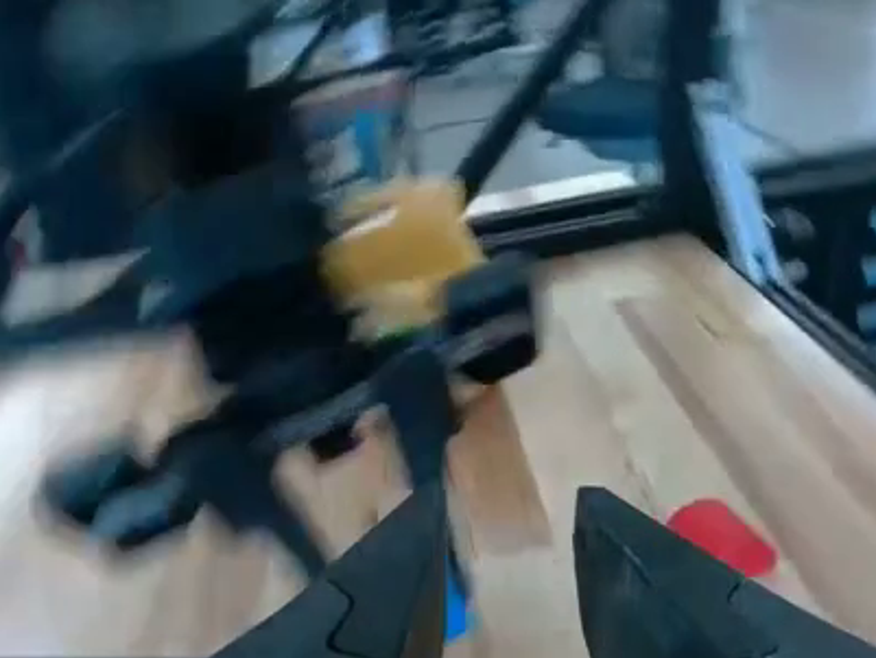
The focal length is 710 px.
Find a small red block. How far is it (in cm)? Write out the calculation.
Location: (706, 523)
Edges: (684, 508), (774, 565)
Span in pixels = sqrt((774 - 684)**2 + (565 - 508)**2) = 107 px
Physical span ~ 4.0 cm
Depth = focal length * physical span / span in pixels = 710 * 4.0 / 107 = 26.5 cm
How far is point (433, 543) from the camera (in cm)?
8.4
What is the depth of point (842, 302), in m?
0.611
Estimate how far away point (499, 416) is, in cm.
39.8
